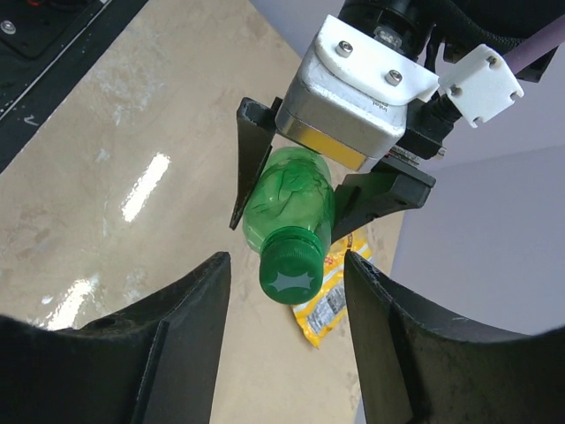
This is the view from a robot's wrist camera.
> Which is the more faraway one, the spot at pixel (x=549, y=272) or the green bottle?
the spot at pixel (x=549, y=272)
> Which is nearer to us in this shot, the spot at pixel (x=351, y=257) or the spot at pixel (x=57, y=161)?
the spot at pixel (x=351, y=257)
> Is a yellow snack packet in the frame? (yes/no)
yes
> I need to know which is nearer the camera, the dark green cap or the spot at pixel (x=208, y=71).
the dark green cap
